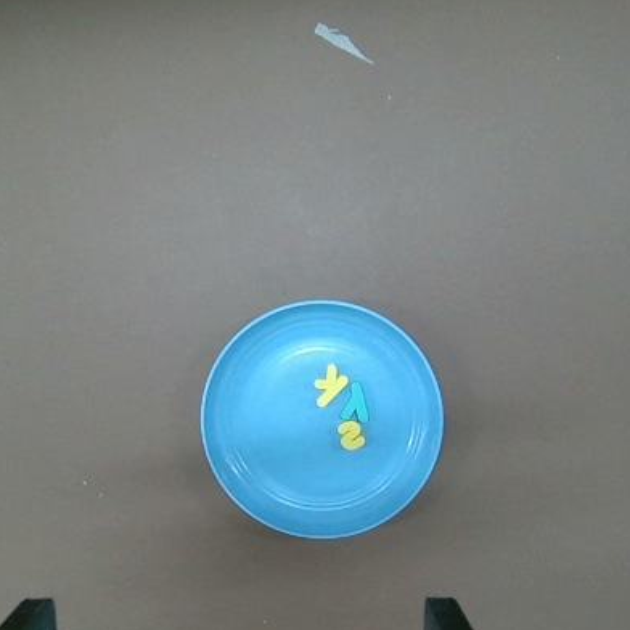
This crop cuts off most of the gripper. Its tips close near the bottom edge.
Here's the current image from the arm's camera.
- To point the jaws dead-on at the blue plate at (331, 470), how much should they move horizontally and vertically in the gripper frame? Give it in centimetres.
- 5.2 centimetres right / 4.9 centimetres down.
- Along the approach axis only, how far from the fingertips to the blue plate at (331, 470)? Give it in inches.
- 14.3 inches.
